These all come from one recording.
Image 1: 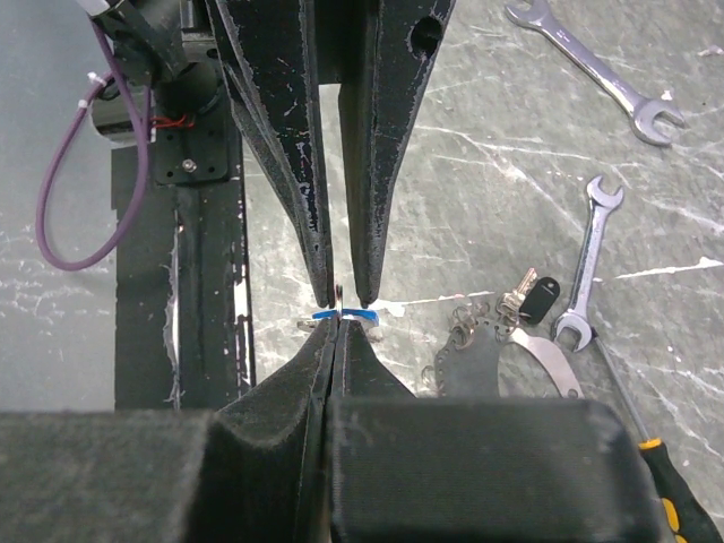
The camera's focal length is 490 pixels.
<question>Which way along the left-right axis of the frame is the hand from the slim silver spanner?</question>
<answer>Left</answer>
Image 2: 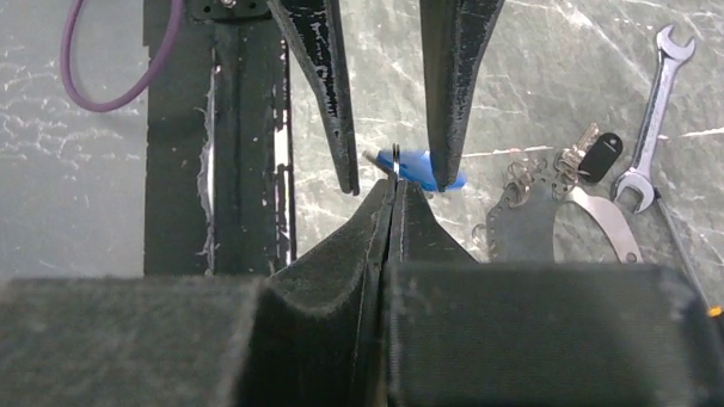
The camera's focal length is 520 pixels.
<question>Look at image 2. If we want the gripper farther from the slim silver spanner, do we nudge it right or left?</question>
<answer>Left</answer>
